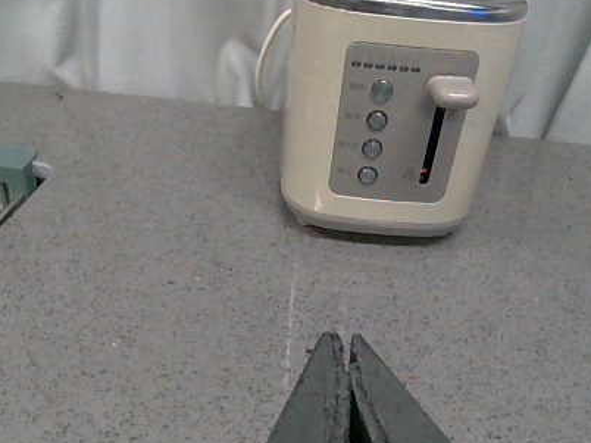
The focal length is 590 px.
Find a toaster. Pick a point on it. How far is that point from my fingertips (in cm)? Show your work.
Where the fingertips would meet: pixel (338, 352), depth ~ 10.2 cm
Toaster: pixel (405, 30), depth ~ 35.8 cm
Ahead = object depth - fingertip depth = 35.8 - 10.2 = 25.6 cm
Right of the fingertips ~ 6.7 cm
Down from the fingertips ~ -15.0 cm
Straight-line distance = sqrt(ahead**2 + right**2 + down**2) = sqrt(25.6**2 + 6.7**2 + (-15.0)**2) = 30.4 cm
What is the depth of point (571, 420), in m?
0.33
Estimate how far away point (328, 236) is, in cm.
46.5
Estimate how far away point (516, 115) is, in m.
0.66
